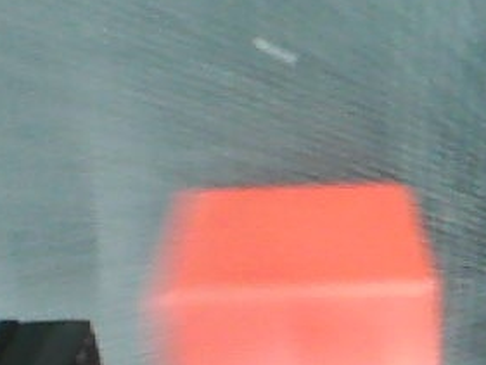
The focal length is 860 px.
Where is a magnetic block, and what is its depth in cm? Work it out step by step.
Location: (298, 307)
Endpoints: (161, 358), (438, 348)
Apparent size = √((438 − 161)² + (358 − 348)²) = 277 px
Actual size ≈ 3.6 cm
Distance from the camera = focal length × actual size ÷ apparent size = 860 × 3.6 ÷ 277 = 11.2 cm
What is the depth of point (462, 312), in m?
0.150
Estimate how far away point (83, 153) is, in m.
0.143
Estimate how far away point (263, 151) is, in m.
0.142
